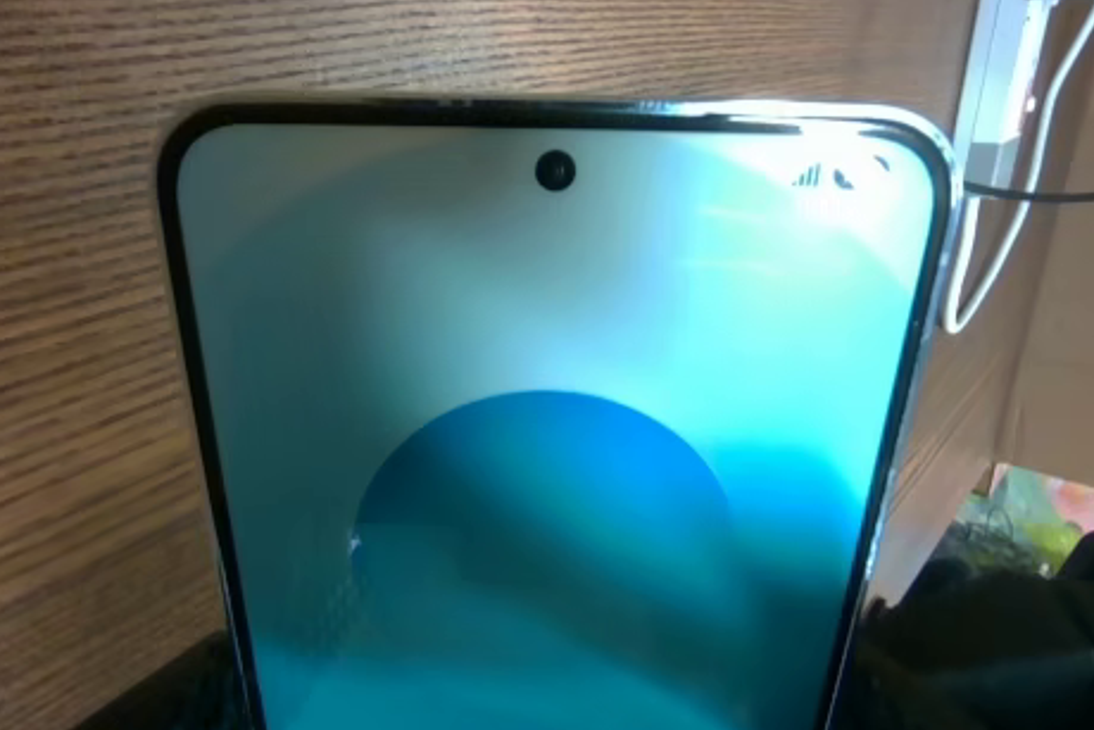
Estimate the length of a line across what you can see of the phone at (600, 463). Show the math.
Real size ≈ 6.7 cm
Endpoints: (203, 463), (890, 463)
Size in pixels = 890 - 203 = 687 px
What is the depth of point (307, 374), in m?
0.07
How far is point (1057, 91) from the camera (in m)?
0.57
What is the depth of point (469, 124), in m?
0.06
